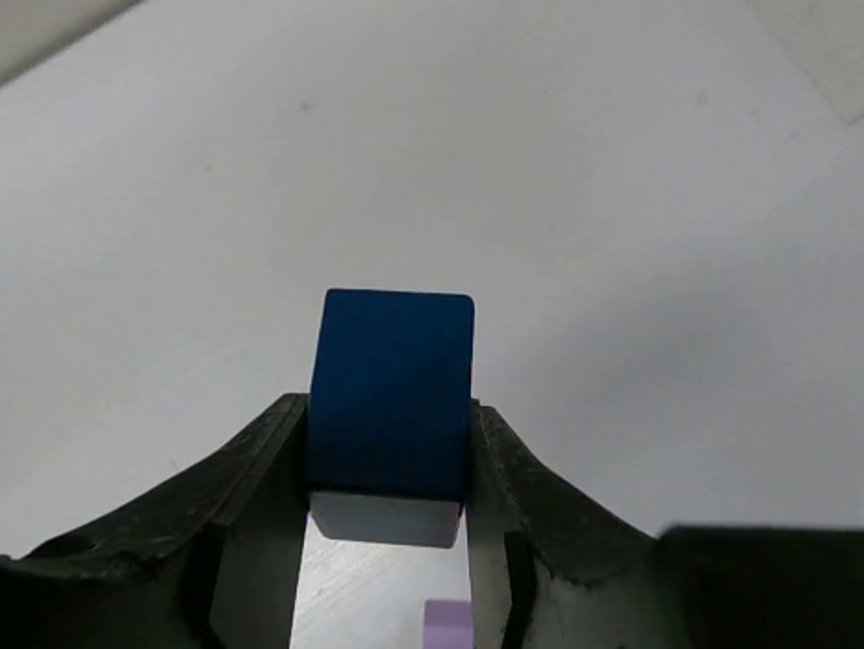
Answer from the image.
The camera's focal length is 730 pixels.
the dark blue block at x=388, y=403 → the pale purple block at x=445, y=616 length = 13.6 inches.
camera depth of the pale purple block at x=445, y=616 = 17.2 inches.
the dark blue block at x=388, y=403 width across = 1.1 inches.
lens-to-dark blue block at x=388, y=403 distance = 5.1 inches.
